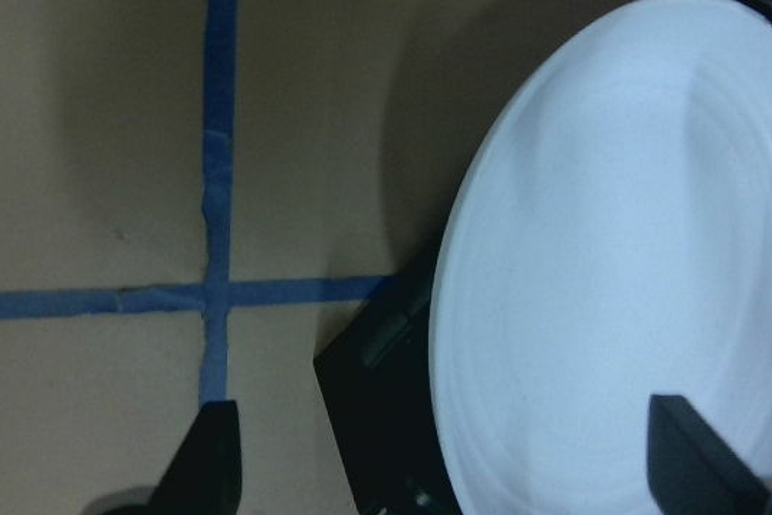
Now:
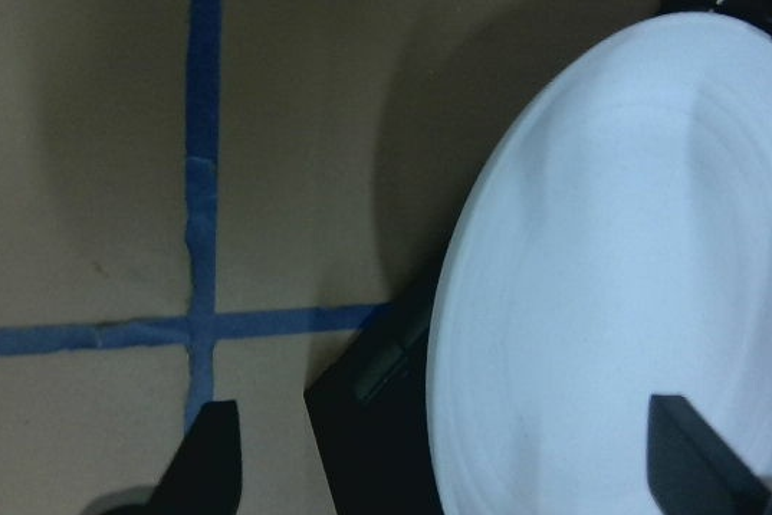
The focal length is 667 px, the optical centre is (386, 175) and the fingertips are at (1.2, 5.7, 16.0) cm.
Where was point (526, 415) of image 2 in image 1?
[525, 378]
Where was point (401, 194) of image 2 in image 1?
[407, 170]
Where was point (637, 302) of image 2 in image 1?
[633, 276]
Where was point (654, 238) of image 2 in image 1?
[650, 213]
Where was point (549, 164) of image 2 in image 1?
[548, 137]
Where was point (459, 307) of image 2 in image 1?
[460, 276]
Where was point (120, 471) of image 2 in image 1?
[139, 432]
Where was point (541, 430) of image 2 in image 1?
[539, 395]
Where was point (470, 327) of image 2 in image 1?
[471, 292]
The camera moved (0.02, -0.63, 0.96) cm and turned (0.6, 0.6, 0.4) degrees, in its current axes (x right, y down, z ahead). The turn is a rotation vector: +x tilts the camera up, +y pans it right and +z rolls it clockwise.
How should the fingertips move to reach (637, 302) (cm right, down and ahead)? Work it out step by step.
In image 1: (633, 276)
Lens distortion: small
Without the rotation = (633, 276) rotated by (-0.6, -0.6, -0.4) degrees = (626, 281)
Disparity in y = 281 - 302 = -21 px
Pixels from centre = 281 - 175 = 106 px
Depth = (focal length * move down - pixels from centre * move ahead) / disparity = (667 * (-0.63) - 106 * 0.96) / (-21) = (-420.21 - 101.76) / (-21) = -521.97 / (-21) = 24.9 cm
Right of the camera = (x - centre x) * depth / focal length = (637 - 386) * 24.9 / 667 = 9.4 cm
Down from the camera = (y - centre y) * depth / focal length = (302 - 175) * 24.9 / 667 = 4.7 cm
Offset = (right, down, depth) - fingertips = (9.4, 4.7, 24.9) - (1.2, 5.7, 16.0) = (8.2, -1.0, 8.9) cm
Between the fingers? no
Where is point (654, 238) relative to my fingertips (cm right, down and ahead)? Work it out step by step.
In image 1: (650, 213)
Lens distortion: small
Without the rotation = (650, 213) rotated by (-0.6, -0.6, -0.4) degrees = (642, 218)
Disparity in y = 218 - 238 = -20 px
Pixels from centre = 218 - 175 = 43 px
Depth = (focal length * move down - pixels from centre * move ahead) / disparity = (667 * (-0.63) - 43 * 0.96) / (-20) = (-420.21 - 41.28) / (-20) = -461.49 / (-20) = 23.1 cm
Right of the camera = (x - centre x) * depth / focal length = (654 - 386) * 23.1 / 667 = 9.3 cm
Down from the camera = (y - centre y) * depth / focal length = (238 - 175) * 23.1 / 667 = 2.2 cm
Offset = (right, down, depth) - fingertips = (9.3, 2.2, 23.1) - (1.2, 5.7, 16.0) = (8.1, -3.5, 7.1) cm
Between the fingers? no
